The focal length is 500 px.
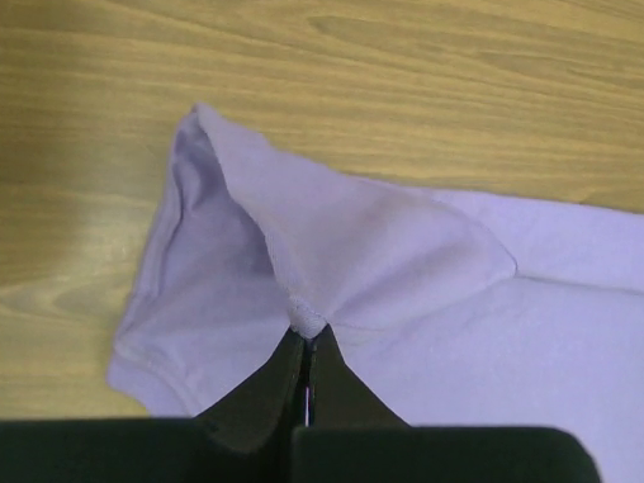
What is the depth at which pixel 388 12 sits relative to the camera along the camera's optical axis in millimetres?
318

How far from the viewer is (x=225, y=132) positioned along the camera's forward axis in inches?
11.12

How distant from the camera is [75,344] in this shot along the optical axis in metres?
0.266

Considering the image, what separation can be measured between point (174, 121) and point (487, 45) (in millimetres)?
210

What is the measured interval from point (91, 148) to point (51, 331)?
0.329 feet

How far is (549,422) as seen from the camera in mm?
341

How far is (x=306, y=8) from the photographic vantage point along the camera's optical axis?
0.304 m

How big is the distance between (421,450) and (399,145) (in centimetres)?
29.9

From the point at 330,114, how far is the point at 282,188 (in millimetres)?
58

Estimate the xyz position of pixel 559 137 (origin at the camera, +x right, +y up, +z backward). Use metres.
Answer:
(0.168, 0.073, -0.349)

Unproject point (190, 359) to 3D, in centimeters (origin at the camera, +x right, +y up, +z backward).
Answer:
(-7.4, -6.7, -27.9)

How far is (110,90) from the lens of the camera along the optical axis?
10.84 inches

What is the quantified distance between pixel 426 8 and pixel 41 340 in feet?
0.994

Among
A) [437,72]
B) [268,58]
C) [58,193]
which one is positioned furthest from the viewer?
[437,72]

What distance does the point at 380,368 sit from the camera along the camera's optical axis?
1.025 feet

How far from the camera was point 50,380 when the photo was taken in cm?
26.3

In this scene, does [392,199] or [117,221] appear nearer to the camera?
[117,221]

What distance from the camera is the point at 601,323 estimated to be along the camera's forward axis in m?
0.356

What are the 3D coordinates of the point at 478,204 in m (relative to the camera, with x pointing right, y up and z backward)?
(0.104, 0.024, -0.328)

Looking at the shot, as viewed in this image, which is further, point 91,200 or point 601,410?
point 601,410

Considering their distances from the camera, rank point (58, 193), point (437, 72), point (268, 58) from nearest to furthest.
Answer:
point (58, 193), point (268, 58), point (437, 72)

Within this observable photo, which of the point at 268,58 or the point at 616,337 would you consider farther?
the point at 616,337

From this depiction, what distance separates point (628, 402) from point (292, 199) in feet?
0.979
